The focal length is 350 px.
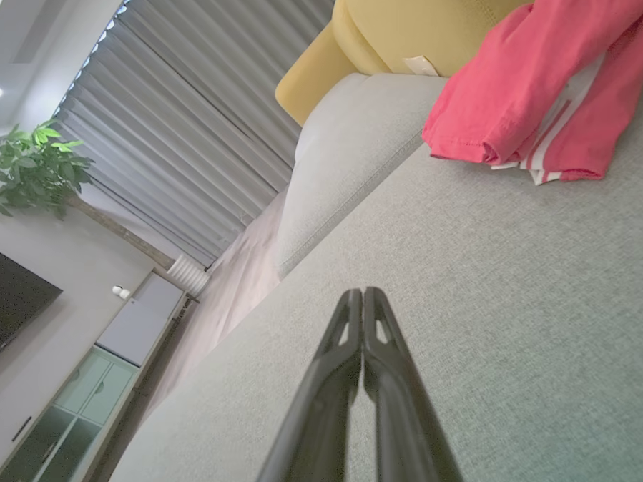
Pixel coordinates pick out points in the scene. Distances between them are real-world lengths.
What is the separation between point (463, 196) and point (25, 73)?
170.60 inches

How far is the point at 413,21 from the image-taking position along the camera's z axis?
2.514 feet

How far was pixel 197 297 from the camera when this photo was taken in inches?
139.00

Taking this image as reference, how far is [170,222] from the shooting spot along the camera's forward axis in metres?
4.212

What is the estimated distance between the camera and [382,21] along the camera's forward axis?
1.018 metres

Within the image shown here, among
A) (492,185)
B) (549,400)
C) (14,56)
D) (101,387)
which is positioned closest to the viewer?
(549,400)

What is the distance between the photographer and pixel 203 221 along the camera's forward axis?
4205mm

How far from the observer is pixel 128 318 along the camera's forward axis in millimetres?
2642

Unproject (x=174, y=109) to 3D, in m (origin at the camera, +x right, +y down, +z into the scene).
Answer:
(-1.424, -1.278, 3.712)

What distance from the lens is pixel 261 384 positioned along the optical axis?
0.326 metres

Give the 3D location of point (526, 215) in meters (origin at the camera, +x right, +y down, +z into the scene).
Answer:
(0.127, -0.016, 0.208)

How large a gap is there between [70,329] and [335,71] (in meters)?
2.687

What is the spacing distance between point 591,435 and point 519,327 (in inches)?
2.25

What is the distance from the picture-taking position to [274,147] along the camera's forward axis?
3.881 metres

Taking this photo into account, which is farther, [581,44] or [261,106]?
[261,106]

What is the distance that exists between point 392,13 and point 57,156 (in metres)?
3.292

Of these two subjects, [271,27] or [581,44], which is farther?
[271,27]

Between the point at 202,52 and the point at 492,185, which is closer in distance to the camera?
the point at 492,185

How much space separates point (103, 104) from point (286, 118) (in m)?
1.751

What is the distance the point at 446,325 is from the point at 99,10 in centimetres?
420.6

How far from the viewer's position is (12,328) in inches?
89.12

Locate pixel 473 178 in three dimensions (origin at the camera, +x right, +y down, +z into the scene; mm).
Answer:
(124, -51, 279)

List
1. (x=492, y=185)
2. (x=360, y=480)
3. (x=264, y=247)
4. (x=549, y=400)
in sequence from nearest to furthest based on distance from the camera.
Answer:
(x=549, y=400)
(x=360, y=480)
(x=492, y=185)
(x=264, y=247)
